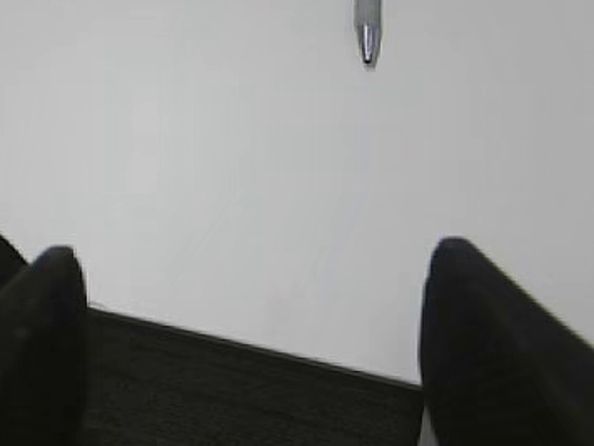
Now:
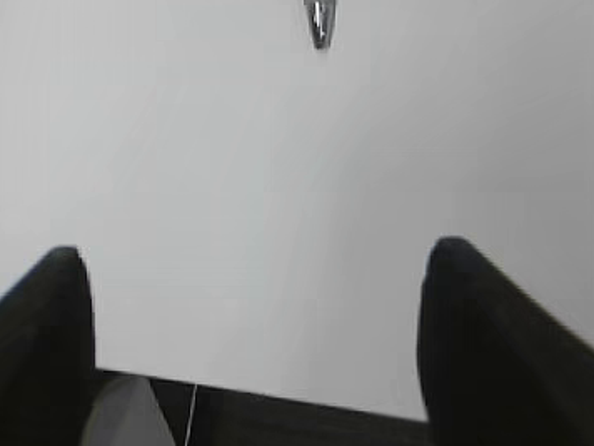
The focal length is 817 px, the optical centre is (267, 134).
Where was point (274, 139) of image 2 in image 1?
[327, 133]
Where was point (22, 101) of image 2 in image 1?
[118, 94]
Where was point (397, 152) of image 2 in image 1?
[435, 148]
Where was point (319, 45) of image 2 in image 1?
[367, 61]
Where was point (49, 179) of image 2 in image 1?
[131, 156]
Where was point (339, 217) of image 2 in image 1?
[383, 201]
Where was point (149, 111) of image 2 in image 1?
[222, 106]
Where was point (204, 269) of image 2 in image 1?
[259, 240]
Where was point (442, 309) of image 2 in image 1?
on the gripper
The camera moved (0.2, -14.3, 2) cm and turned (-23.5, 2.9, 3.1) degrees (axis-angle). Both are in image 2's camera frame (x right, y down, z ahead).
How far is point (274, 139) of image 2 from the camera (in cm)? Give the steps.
In image 1: (327, 133)
Lens distortion: small
Without the rotation = (327, 133) rotated by (23.5, -2.9, -3.1) degrees = (279, -224)
Shift in y = -224 - 139 = -363 px
Pixels from centre = -224 - 134 = -358 px
Depth = (focal length · move down - pixels from centre · move ahead) / shift = (817 · (-14.3) - (-358) · 2) / (-363) = (-11683.1 - (-716)) / (-363) = -10967.1 / (-363) = 30.2 cm
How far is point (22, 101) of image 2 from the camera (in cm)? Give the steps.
In image 1: (118, 94)
Lens distortion: small
Without the rotation = (118, 94) rotated by (23.5, -2.9, -3.1) degrees = (43, -261)
Shift in y = -261 - 101 = -362 px
Pixels from centre = -261 - 134 = -395 px
Depth = (focal length · move down - pixels from centre · move ahead) / shift = (817 · (-14.3) - (-395) · 2) / (-362) = (-11683.1 - (-790)) / (-362) = -10893.1 / (-362) = 30.1 cm
